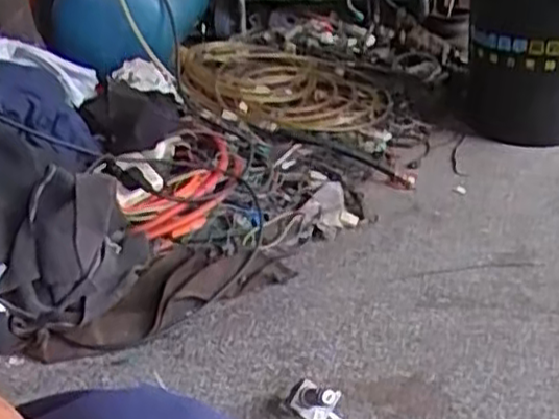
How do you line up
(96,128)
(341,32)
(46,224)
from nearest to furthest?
(46,224) → (96,128) → (341,32)

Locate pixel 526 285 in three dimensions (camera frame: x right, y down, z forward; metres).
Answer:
(0.360, 0.110, 1.109)

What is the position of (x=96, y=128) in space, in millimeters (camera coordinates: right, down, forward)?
(-304, -134, 1276)

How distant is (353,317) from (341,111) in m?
0.509

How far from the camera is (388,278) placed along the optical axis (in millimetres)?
1140

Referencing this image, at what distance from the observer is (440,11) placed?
157.4 centimetres

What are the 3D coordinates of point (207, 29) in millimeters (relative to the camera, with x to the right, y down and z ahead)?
(-172, -427, 1817)

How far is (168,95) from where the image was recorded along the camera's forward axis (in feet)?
4.678

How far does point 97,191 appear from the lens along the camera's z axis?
1064 millimetres

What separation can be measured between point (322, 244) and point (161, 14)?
0.566m

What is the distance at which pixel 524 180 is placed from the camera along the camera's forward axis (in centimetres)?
137.9

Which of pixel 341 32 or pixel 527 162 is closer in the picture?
pixel 527 162

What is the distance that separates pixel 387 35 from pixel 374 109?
29.3cm

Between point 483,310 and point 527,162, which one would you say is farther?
point 527,162

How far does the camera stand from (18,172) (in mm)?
1058

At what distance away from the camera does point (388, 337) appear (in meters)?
1.027

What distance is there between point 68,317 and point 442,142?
2.640 ft

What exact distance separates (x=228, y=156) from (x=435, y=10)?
0.607 m

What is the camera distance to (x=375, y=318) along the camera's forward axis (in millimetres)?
1059

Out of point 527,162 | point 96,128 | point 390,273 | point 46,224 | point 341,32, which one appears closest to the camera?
point 46,224

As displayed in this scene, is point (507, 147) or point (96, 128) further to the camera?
point (507, 147)

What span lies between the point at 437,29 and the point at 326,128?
0.371 meters

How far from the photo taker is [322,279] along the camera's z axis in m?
1.135
